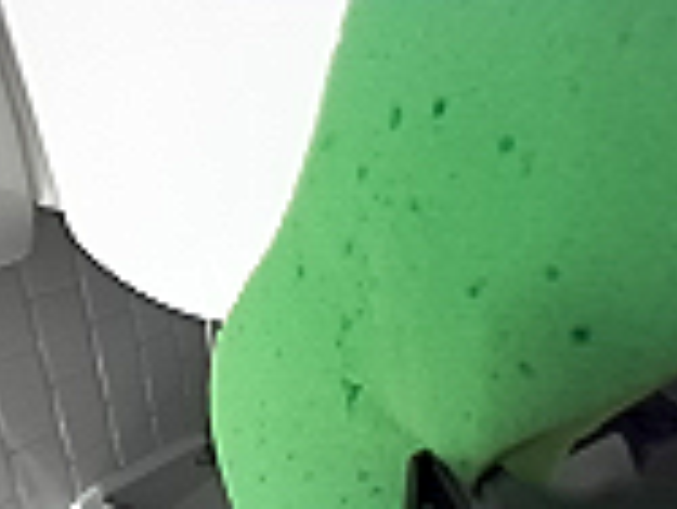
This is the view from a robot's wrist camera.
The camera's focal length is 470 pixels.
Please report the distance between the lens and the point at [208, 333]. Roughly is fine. about 106 centimeters
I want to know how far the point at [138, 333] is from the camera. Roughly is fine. about 92 centimeters
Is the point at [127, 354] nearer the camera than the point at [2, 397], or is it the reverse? the point at [2, 397]
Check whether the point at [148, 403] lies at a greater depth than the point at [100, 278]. yes
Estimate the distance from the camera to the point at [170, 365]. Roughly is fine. about 100 centimeters
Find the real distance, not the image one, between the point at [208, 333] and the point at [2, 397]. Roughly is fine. about 38 centimeters
